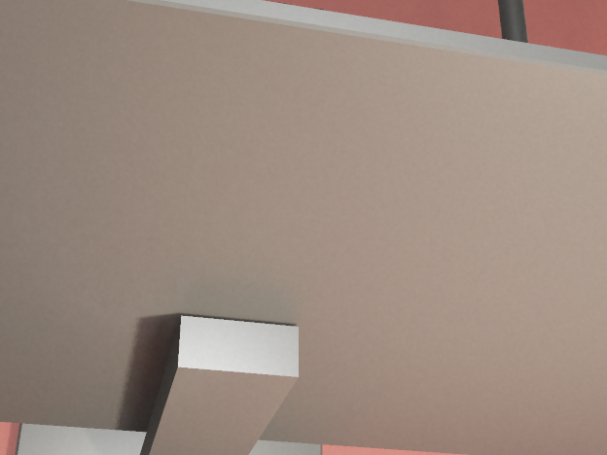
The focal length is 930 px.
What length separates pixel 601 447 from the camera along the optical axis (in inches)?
23.88

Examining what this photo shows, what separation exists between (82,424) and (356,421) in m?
0.166

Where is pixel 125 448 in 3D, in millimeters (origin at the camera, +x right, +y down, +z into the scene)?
(-126, 157, 659)

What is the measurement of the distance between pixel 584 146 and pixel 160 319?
0.211 meters

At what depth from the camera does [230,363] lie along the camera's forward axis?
0.419m

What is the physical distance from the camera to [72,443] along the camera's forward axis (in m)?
0.651

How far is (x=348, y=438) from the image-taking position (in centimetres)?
58.9

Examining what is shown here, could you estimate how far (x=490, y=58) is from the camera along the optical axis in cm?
27.5

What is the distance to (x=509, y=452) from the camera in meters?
0.615

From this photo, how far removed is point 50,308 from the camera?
0.421 meters

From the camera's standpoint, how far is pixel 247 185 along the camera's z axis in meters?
0.333

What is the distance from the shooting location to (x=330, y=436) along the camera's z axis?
1.915 ft

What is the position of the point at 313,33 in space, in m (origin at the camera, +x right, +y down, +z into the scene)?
(0.003, -0.055, 0.265)

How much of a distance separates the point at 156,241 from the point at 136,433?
13.21 inches

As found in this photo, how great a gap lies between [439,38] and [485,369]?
0.258m

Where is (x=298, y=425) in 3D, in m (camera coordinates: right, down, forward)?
(-0.003, 0.120, 0.565)
